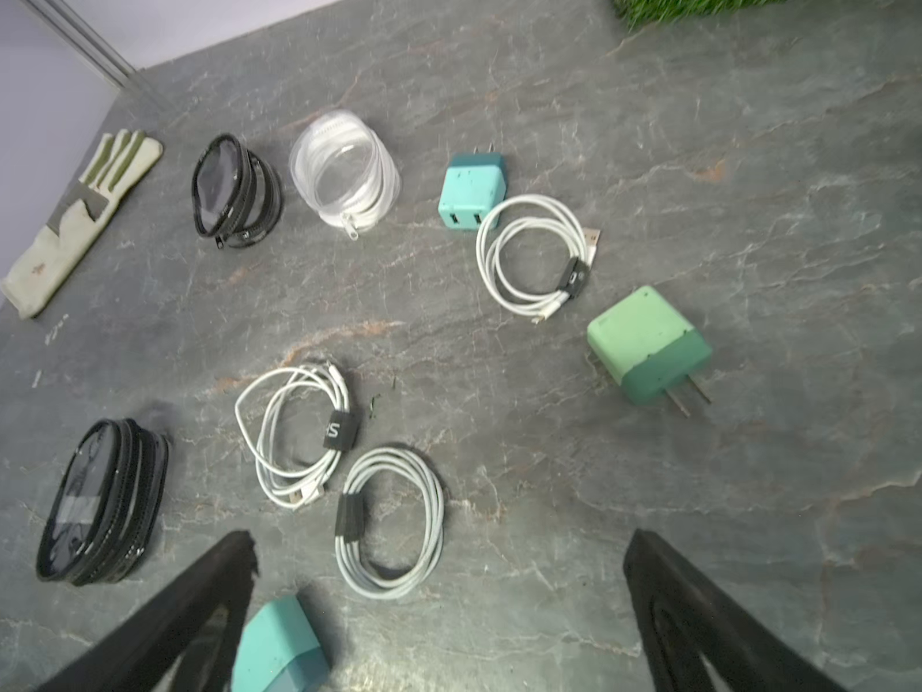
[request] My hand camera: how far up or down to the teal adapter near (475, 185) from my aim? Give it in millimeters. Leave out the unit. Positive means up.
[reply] 55
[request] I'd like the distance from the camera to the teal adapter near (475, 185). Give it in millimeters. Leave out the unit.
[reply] 271
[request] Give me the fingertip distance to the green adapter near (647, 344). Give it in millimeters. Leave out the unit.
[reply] 154
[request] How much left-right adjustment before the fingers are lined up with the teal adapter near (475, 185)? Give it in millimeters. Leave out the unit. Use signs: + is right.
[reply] 24
